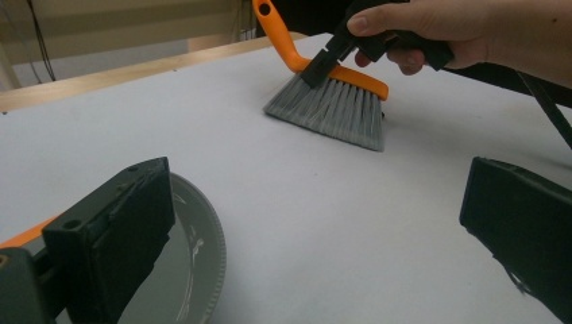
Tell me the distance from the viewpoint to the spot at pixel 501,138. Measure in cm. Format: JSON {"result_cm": 36.3}
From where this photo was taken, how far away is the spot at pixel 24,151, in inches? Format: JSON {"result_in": 10.1}
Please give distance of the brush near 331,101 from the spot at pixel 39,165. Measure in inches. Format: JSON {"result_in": 11.0}
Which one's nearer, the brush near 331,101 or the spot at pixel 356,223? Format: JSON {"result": "spot at pixel 356,223"}
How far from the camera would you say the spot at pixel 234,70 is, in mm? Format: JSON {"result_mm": 449}
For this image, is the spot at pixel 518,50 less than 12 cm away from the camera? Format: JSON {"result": false}
